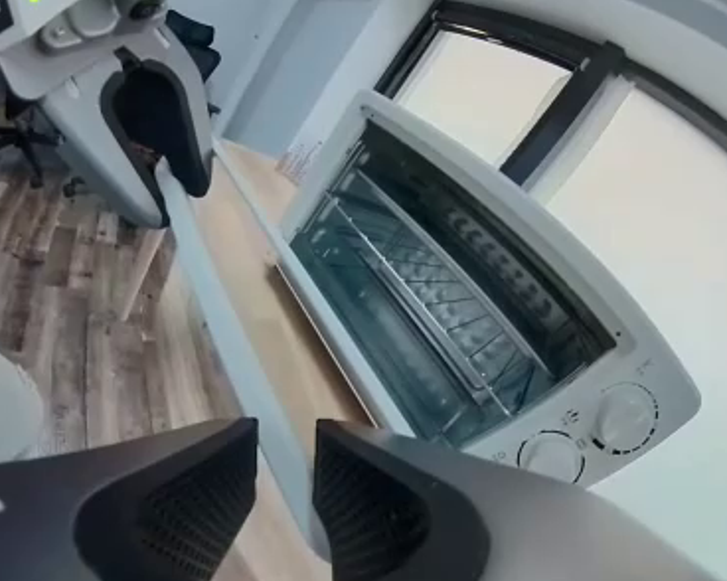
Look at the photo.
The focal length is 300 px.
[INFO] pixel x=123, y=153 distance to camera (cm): 11.4
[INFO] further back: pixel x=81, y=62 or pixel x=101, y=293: pixel x=101, y=293
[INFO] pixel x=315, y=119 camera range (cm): 141.9
